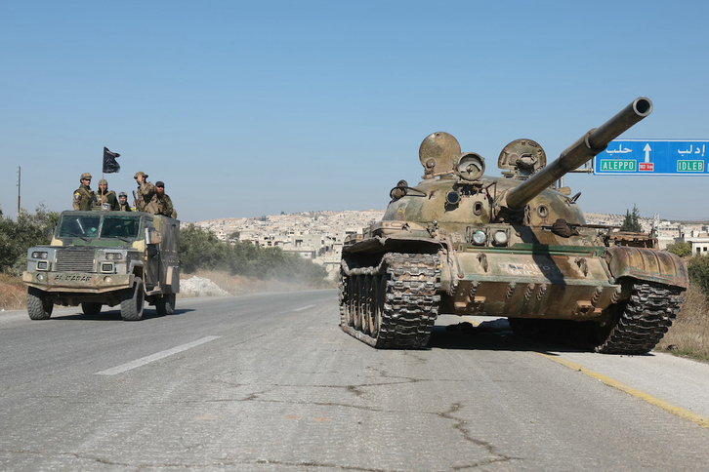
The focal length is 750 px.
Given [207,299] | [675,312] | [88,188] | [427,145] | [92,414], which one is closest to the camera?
[92,414]

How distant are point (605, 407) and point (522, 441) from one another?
1597 millimetres

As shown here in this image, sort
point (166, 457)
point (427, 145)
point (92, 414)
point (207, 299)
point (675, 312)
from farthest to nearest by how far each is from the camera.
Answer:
point (207, 299) → point (427, 145) → point (675, 312) → point (92, 414) → point (166, 457)

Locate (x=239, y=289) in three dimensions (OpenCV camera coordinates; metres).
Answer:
(-7.20, 3.34, 47.00)

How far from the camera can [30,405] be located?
530cm

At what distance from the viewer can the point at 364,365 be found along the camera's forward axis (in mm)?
8008

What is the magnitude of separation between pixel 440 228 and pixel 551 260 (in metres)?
1.59

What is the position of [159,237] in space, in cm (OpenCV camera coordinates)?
(-417, 3, 1603)

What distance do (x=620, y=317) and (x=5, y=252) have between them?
28.0m

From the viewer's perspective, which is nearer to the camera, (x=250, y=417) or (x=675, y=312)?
(x=250, y=417)

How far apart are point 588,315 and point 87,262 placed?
372 inches

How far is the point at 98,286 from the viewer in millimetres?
14391

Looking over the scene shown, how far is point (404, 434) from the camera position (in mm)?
4598

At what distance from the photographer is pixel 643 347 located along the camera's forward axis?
10.3m

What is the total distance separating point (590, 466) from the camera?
3.96 metres

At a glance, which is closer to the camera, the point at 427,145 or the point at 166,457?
the point at 166,457

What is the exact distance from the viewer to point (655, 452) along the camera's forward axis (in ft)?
14.3

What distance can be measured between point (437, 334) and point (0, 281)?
18788 millimetres

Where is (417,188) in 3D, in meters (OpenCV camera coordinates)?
(1.05, -0.79, 12.48)

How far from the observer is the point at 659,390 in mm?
6789

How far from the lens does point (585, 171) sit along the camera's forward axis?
1167cm

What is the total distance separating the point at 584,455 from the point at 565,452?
0.11m

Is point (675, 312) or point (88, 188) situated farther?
point (88, 188)
